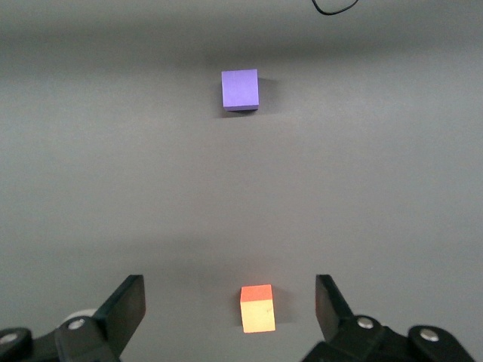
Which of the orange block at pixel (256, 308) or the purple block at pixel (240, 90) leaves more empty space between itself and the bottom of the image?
the purple block
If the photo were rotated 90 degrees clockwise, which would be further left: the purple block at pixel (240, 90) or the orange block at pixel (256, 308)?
the orange block
